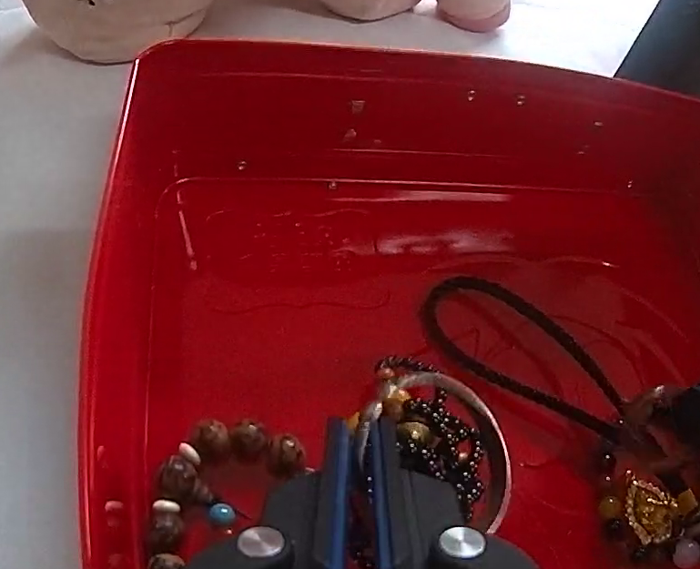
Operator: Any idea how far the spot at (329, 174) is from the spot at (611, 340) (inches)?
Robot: 5.1 in
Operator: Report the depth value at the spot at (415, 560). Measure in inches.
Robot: 3.0 in
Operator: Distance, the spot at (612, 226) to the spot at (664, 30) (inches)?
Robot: 3.9 in
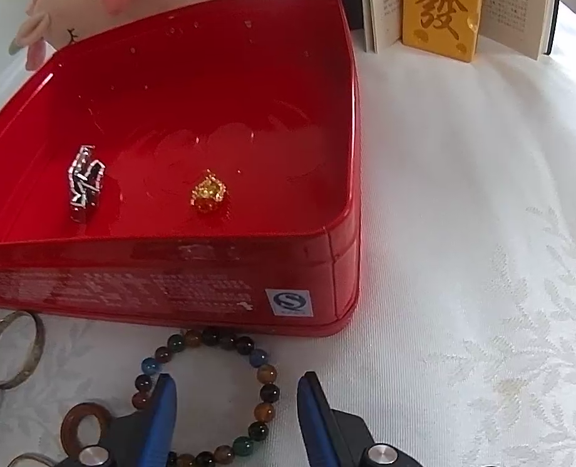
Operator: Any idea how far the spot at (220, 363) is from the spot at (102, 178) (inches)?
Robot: 6.1 in
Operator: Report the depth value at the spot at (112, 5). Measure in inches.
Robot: 11.5 in
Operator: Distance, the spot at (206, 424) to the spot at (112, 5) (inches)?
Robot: 14.2 in
